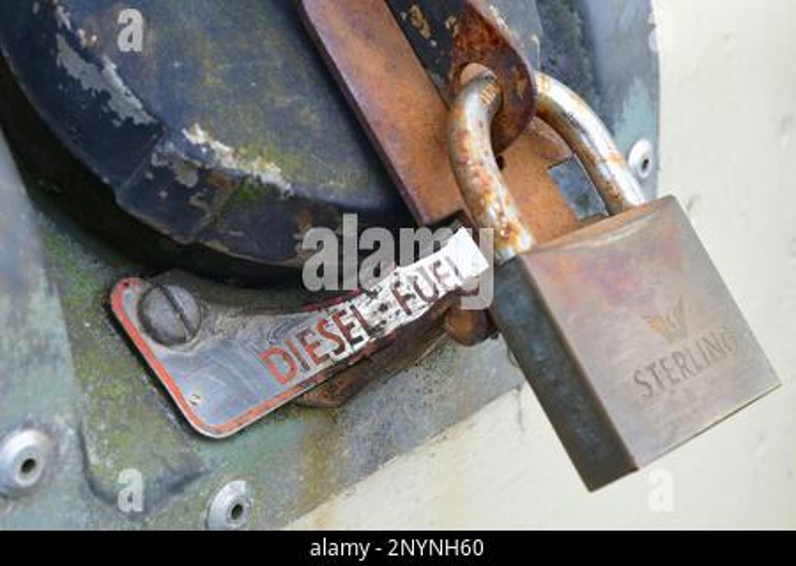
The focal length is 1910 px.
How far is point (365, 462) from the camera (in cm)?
42.4
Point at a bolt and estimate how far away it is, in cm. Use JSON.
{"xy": [170, 315], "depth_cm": 37.1}
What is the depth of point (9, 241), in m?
0.340
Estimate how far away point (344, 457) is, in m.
0.416
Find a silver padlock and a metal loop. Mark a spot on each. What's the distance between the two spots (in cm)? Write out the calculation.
Silver padlock: pixel (609, 299), depth ≈ 34.7 cm
Metal loop: pixel (490, 177), depth ≈ 35.0 cm
Gap in the image plane ≈ 3.1 cm
Depth gap = 35.0 − 34.7 = 0.3 cm
Distance = √(gap in the image plane² + depth gap²) = √(3.1² + 0.3²) = 3.1 cm
